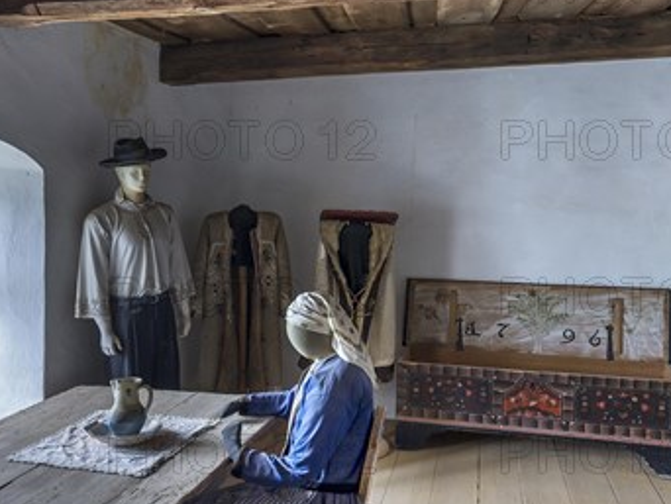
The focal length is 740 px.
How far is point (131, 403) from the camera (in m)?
2.203
